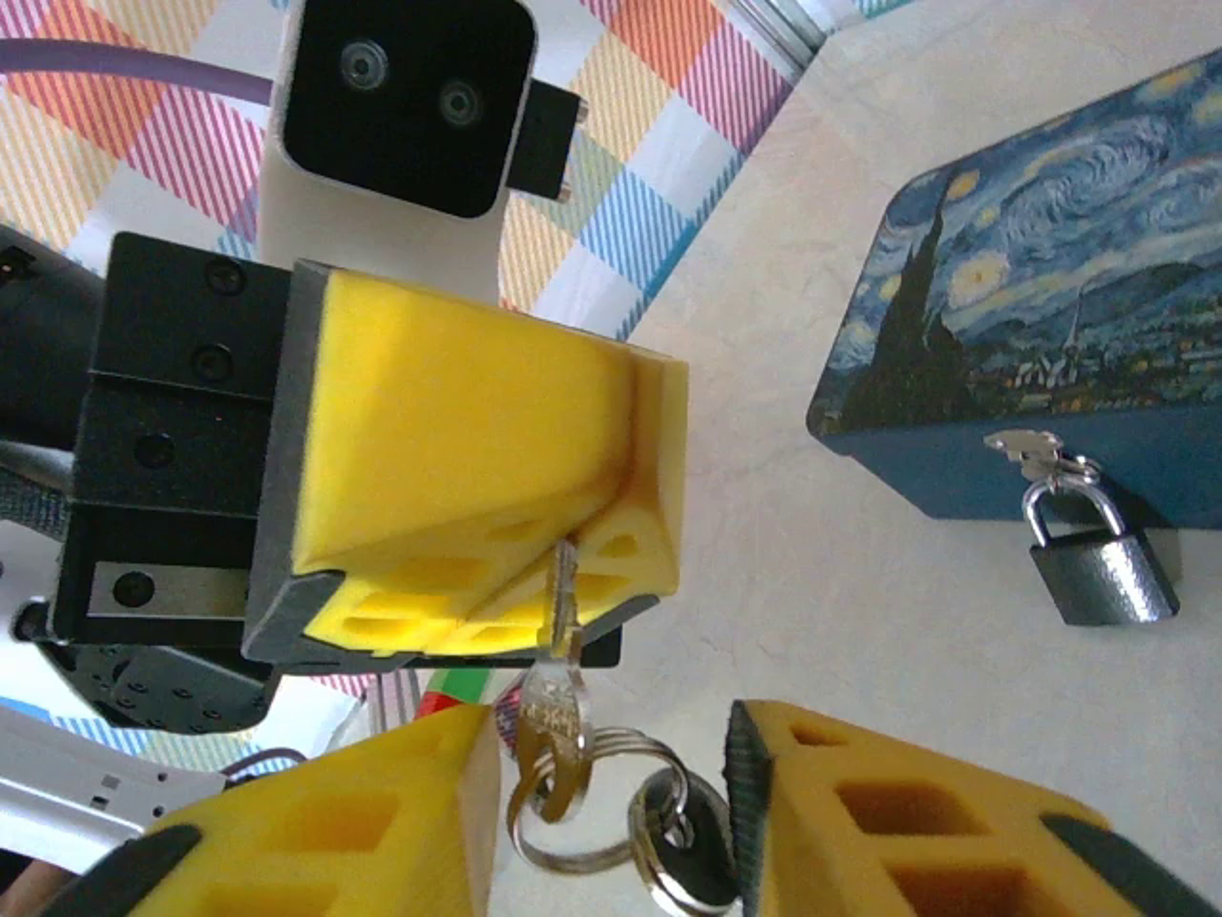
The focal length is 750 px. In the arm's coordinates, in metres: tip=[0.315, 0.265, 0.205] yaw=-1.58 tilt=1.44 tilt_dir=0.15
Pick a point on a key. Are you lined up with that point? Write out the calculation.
Key: at (558, 669)
Spot straight below the gripper: (614, 744)
Offset right in the picture: about 0.005 m (as if seen from straight overhead; perspective puts the point's pixel left of the landing spot)
Offset up in the picture: about 0.003 m
Picture right, in the arm's axes = (cos(yaw), sin(yaw)) = (cos(-1.58), sin(-1.58)) = (-0.009, -1.000)
Picture up, in the arm's axes = (-sin(yaw), cos(yaw)) = (1.000, -0.009)
Move = offset right * picture right + offset up * picture up = 0.005 * (-0.009, -1.000) + 0.003 * (1.000, -0.009) = (0.003, -0.005) m
New position = tip + move = (0.315, 0.265) + (0.003, -0.005) = (0.318, 0.260) m
Length of the move = sqrt(0.003^2 + (-0.005)^2) = 0.006 m
Lined up (within 0.02 m)? 0.006 < 0.02, so yes
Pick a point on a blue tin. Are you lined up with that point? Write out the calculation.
Blue tin: at (1032, 287)
Spot straight below the gripper: (614, 744)
Offset right in the picture: about 0.075 m
Offset up in the picture: about 0.169 m
Picture right, in the arm's axes = (cos(yaw), sin(yaw)) = (cos(-1.58), sin(-1.58)) = (-0.009, -1.000)
Picture up, in the arm's axes = (-sin(yaw), cos(yaw)) = (1.000, -0.009)
Move = offset right * picture right + offset up * picture up = 0.075 * (-0.009, -1.000) + 0.169 * (1.000, -0.009) = (0.168, -0.077) m
New position = tip + move = (0.315, 0.265) + (0.168, -0.077) = (0.483, 0.188) m
Length of the move = sqrt(0.168^2 + (-0.077)^2) = 0.185 m
Lined up (within 0.02 m)? 0.185 >= 0.02, so no
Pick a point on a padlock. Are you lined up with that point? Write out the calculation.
Padlock: at (1093, 558)
Spot straight below the gripper: (614, 744)
Offset right in the picture: about 0.038 m
Offset up in the picture: about 0.109 m
Picture right, in the arm's axes = (cos(yaw), sin(yaw)) = (cos(-1.58), sin(-1.58)) = (-0.009, -1.000)
Picture up, in the arm's axes = (-sin(yaw), cos(yaw)) = (1.000, -0.009)
Move = offset right * picture right + offset up * picture up = 0.038 * (-0.009, -1.000) + 0.109 * (1.000, -0.009) = (0.109, -0.039) m
New position = tip + move = (0.315, 0.265) + (0.109, -0.039) = (0.424, 0.226) m
Length of the move = sqrt(0.109^2 + (-0.039)^2) = 0.116 m
Lined up (within 0.02 m)? 0.116 >= 0.02, so no
